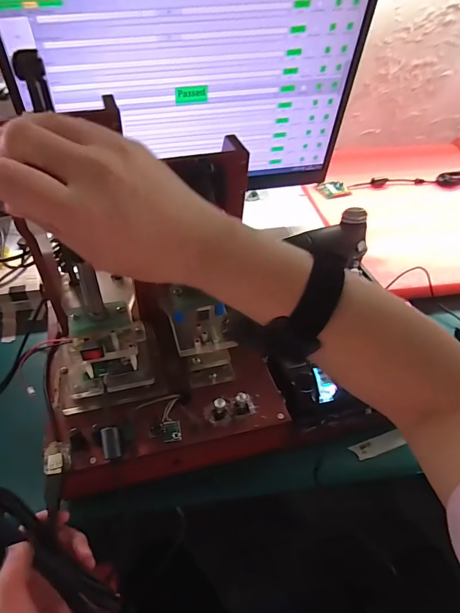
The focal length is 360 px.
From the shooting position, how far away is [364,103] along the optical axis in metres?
0.88

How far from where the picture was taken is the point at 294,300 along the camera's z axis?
234mm

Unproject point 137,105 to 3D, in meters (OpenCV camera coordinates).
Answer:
(-0.140, -0.287, 0.555)

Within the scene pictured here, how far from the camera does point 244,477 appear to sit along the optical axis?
0.53 metres

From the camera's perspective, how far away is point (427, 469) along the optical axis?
0.25 meters

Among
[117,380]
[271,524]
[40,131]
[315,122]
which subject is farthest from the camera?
[315,122]

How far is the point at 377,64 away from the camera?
0.83 metres

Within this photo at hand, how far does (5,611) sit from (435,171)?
1.11 metres

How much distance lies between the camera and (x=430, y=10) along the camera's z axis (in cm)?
80.2

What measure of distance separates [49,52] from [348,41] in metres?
0.41

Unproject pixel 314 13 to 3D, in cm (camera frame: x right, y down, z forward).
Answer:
(10.5, -37.3, 53.3)

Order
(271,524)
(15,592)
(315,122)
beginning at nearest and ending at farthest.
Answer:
(15,592), (271,524), (315,122)

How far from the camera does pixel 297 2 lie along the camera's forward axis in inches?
20.61

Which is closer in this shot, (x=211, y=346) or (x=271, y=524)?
(x=211, y=346)

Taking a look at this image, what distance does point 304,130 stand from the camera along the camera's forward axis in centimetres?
64.1

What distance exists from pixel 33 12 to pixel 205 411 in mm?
516

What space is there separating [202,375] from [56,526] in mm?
203

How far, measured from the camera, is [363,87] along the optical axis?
853 mm

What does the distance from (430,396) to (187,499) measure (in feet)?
1.42

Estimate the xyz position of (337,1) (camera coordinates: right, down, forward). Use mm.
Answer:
(132, -383, 530)

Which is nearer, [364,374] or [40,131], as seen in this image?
[40,131]

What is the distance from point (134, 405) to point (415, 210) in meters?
0.75

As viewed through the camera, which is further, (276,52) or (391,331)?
(276,52)
